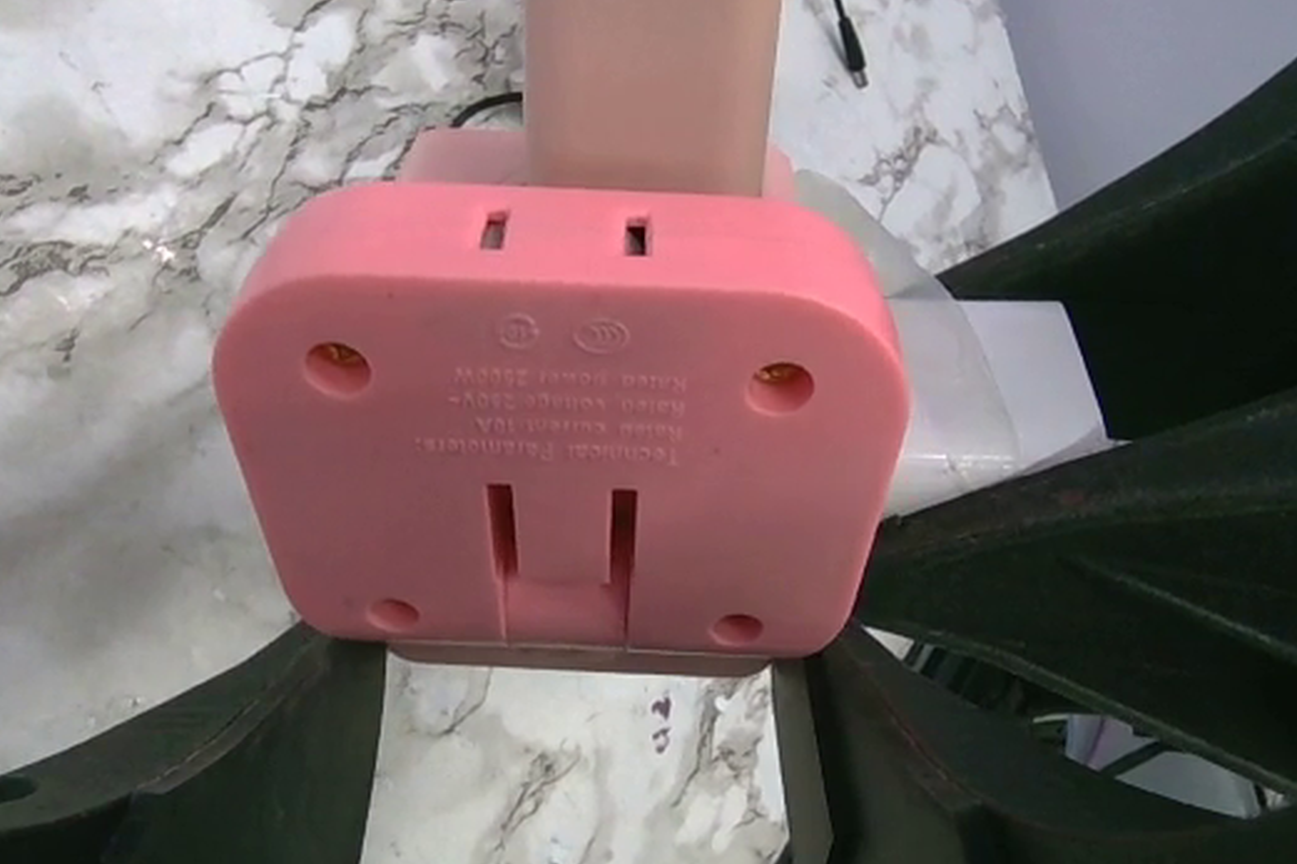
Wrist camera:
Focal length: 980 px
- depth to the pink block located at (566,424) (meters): 0.092
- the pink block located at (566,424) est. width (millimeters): 64
